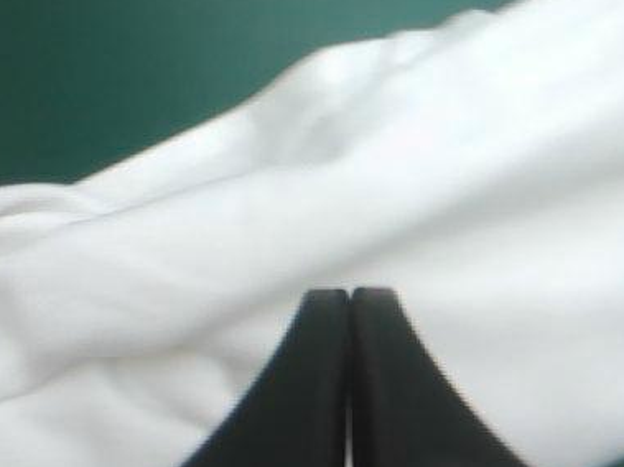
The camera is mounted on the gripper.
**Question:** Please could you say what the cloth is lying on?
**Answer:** The cloth is lying on a dark green surface.

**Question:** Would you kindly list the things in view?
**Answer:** Crumpled cloth, gripper fingers, plain surface

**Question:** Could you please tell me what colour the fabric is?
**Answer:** The fabric is white.

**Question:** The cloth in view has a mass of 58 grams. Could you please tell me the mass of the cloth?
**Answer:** The cloth has a mass of 58 grams.

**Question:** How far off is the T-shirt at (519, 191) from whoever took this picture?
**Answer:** 25.1 centimeters.

